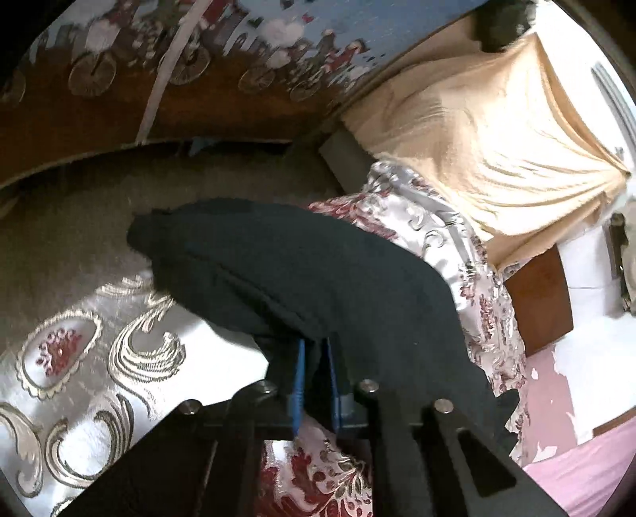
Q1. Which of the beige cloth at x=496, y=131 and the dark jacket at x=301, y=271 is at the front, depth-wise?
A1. the dark jacket

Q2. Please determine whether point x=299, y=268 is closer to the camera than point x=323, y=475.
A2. no

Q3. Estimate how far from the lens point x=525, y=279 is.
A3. about 1.141 m

